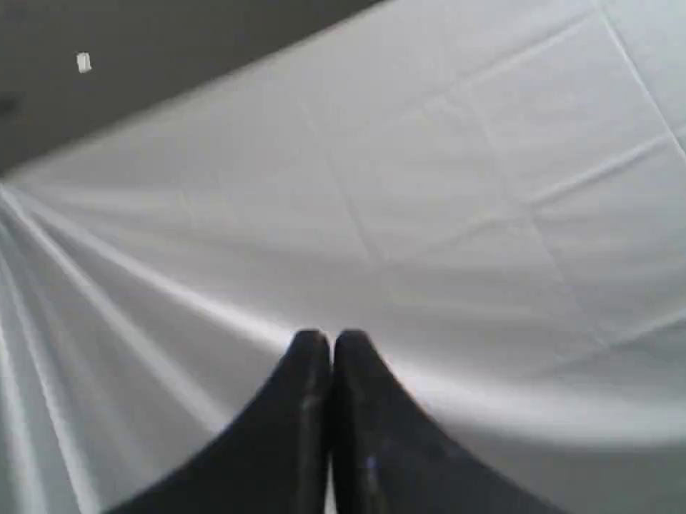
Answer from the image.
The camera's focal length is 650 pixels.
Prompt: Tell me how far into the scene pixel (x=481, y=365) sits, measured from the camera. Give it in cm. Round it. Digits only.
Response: 121

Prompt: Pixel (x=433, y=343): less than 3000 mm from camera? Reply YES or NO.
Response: YES.

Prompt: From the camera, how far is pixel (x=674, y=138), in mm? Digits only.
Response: 1139

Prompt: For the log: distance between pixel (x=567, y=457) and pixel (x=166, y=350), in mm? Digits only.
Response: 769

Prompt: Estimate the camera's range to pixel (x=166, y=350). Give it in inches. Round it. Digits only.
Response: 51

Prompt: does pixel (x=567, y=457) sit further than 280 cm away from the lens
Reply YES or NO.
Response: NO.

